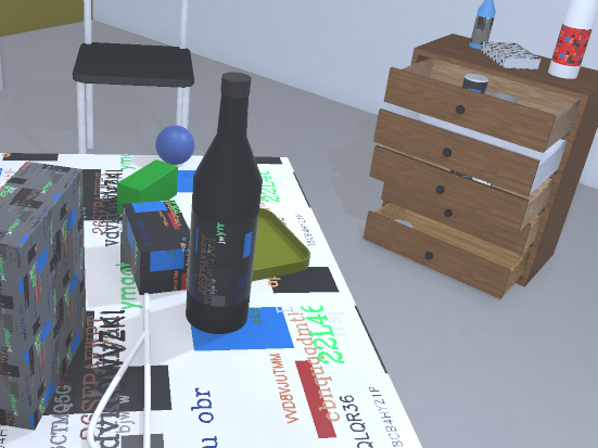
[request] At what distance from the camera does the ball at pixel [175, 144] appear? No need to be exact. Tell me briefly.
[reply] Roughly 119cm.
[request] Report the depth value at the spot at pixel [255, 260]. No need to be exact. Tell me briefly.
[reply] Depth: 100cm.
[request] How far into the scene is the spot at pixel [124, 188], counting from the camera? No need to be exact. Answer in a sentence.
[reply] I'd say 104cm.
[request] Less than 50cm between the lens and the bottle at pixel [225, 218]? (Y/N)
[reply] N
[request] Estimate the camera's range to the box at pixel [156, 245]. No need to be exact. Answer in a sentence.
[reply] I'd estimate 88cm.
[request] What's the depth of the spot at pixel [214, 284] in this frame? No need to be exact. Tell me briefly.
[reply] Approximately 82cm.
[request] What's the distance to the spot at pixel [329, 220] from the camera position? No need to be exact. Answer in a sentence.
[reply] I'd estimate 280cm.
[request] The spot at pixel [580, 270] — depth? No need to be exact. Tell me briefly.
[reply] About 270cm from the camera.
